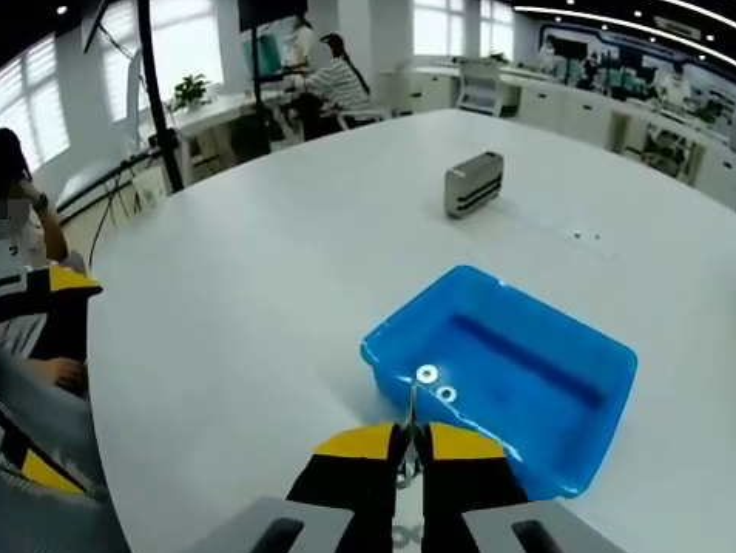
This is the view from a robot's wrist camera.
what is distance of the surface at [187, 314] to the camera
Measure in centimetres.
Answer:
about 32.1 cm
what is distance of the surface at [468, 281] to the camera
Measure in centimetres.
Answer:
about 25.9 cm
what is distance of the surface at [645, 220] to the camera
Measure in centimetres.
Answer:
about 39.6 cm
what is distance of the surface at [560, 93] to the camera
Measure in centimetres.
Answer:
about 188.0 cm
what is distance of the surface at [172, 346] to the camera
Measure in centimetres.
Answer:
about 28.5 cm
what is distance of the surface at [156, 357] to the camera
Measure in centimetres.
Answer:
about 27.4 cm
